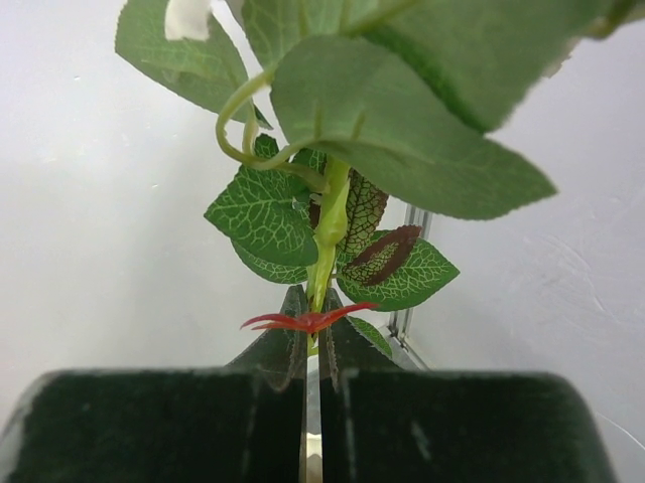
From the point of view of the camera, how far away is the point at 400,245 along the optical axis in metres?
0.133

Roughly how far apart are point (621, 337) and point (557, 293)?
0.236 feet

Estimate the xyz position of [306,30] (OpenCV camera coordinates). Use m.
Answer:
(-0.003, -0.043, 0.079)

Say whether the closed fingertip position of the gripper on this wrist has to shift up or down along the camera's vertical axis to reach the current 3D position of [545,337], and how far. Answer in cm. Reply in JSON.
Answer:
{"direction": "down", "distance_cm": 9.6}

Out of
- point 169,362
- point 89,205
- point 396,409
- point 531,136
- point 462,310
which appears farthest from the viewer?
point 462,310

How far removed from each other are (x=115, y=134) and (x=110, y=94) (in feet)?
0.117

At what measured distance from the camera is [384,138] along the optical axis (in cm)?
8.1

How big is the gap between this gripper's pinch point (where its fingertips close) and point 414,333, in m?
0.632

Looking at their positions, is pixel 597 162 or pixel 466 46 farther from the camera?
pixel 597 162

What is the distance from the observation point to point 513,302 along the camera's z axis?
507 millimetres

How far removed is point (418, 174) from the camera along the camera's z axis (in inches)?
3.25

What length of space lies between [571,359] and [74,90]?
57.9 centimetres

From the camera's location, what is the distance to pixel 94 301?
1.434 ft

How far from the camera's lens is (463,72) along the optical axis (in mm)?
66

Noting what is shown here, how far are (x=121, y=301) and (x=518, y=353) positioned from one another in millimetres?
507

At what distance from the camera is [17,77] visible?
12.06 inches

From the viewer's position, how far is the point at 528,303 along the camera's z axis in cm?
48.4

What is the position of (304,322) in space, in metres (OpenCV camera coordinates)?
(-0.004, 0.022, 0.107)

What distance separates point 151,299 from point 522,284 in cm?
45.5

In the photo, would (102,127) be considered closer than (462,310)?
Yes

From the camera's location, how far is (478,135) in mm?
73

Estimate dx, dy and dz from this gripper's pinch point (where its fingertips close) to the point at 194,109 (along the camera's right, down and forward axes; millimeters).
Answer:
(-122, -151, 233)

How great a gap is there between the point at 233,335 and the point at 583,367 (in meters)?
0.447

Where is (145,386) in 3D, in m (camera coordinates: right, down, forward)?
(-0.015, 0.012, 0.033)

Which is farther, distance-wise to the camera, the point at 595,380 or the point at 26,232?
the point at 595,380

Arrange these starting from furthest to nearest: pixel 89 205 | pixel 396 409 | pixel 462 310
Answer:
pixel 462 310
pixel 89 205
pixel 396 409

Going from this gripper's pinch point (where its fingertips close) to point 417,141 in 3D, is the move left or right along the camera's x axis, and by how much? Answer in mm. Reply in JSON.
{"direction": "right", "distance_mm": 21}
